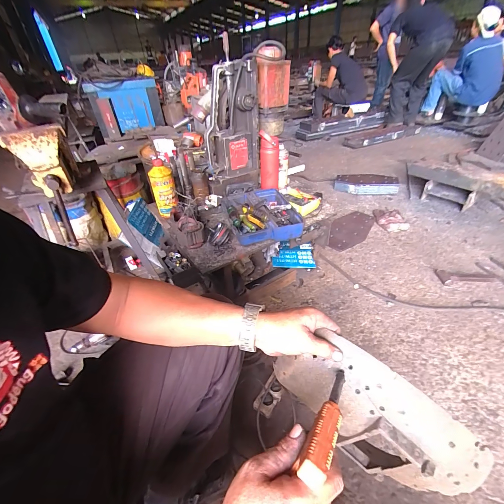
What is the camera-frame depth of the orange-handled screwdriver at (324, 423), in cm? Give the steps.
Opposite edges: (344, 372), (296, 475)
Real size across the line of sight ≈ 12.7 cm
Apparent size = √((344 − 296)² + (475 − 372)²) = 114 px
Focal length ≈ 260 px
Distance = focal length × real size ÷ apparent size = 260 × 12.7 ÷ 114 = 29.0 cm
